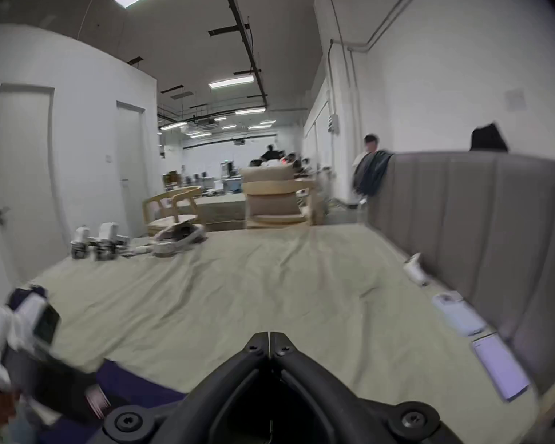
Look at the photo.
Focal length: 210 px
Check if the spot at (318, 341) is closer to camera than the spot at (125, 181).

yes

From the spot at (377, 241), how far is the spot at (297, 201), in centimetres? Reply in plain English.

Best guess: 74.4 cm.

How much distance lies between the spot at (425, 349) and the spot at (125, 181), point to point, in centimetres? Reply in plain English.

Looks like 366.5 cm.

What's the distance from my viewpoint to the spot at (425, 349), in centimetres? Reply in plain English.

I'd say 27.0 cm.

